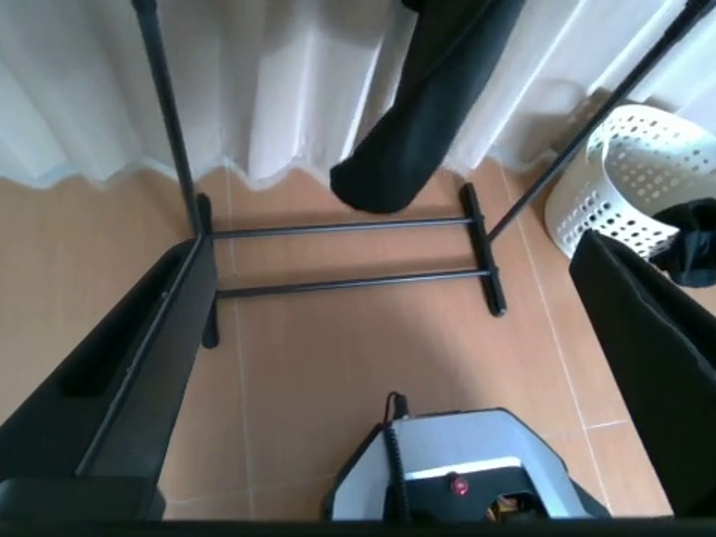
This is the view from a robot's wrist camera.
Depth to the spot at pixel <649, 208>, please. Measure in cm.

147.7 cm

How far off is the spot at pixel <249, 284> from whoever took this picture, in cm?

123.3 cm

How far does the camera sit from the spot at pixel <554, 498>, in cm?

88.9 cm

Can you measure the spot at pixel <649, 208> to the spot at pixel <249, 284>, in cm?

121.4 cm

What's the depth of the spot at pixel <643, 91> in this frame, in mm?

1263 mm

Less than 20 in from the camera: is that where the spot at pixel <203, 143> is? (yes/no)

no

